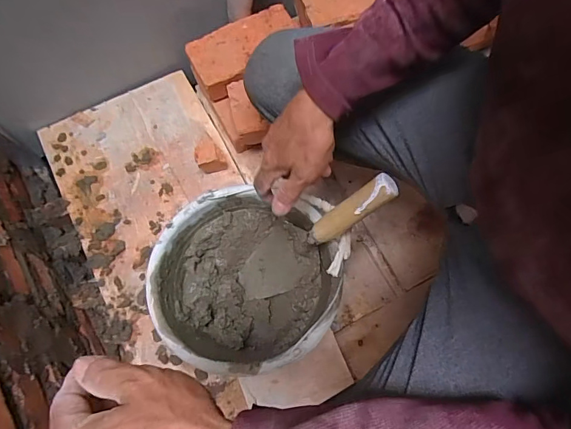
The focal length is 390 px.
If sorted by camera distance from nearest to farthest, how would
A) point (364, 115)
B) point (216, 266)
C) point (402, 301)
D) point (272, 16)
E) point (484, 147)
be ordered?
1. point (484, 147)
2. point (364, 115)
3. point (216, 266)
4. point (402, 301)
5. point (272, 16)

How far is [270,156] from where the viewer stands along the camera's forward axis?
1.393ft

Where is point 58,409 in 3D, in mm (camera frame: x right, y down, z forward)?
(-133, 116, 238)

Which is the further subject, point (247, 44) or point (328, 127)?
point (247, 44)

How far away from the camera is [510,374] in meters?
0.289

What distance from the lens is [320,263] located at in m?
0.554

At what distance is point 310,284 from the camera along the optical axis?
0.556 meters

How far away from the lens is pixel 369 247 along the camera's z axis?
0.694 meters

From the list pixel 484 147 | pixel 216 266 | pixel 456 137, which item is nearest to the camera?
pixel 484 147

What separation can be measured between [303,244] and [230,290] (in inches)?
5.07

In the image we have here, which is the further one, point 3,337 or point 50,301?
point 50,301

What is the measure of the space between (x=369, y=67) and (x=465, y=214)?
0.607ft

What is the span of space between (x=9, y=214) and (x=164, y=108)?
0.316 meters

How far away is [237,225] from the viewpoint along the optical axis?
57.6 cm

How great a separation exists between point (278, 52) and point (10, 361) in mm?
487

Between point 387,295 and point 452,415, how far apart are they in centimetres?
44.1

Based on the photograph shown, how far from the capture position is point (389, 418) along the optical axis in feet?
0.767

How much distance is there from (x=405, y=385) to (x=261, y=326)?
318 mm

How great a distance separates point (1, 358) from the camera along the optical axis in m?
0.457

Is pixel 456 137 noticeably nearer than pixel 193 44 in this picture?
Yes

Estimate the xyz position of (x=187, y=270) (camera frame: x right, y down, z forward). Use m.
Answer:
(-0.139, 0.082, 0.583)

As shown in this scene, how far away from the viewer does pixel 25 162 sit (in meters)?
0.806

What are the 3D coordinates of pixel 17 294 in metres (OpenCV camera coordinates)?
(-0.359, 0.110, 0.559)
